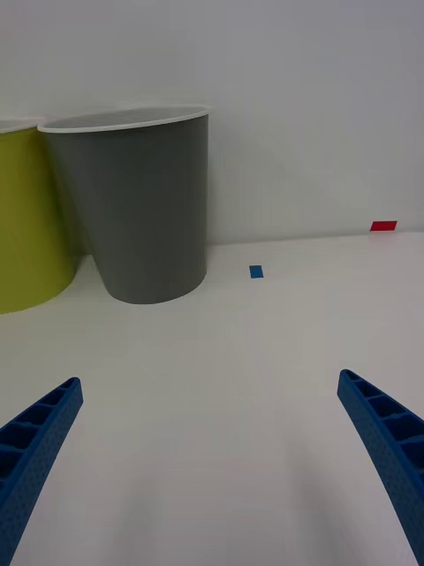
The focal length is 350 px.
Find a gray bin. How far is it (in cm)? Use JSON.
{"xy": [141, 208], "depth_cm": 39.7}
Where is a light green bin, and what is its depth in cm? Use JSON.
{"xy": [27, 222], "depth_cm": 43.5}
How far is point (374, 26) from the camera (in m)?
0.459
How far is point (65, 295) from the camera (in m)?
0.514
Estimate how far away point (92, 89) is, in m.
0.499
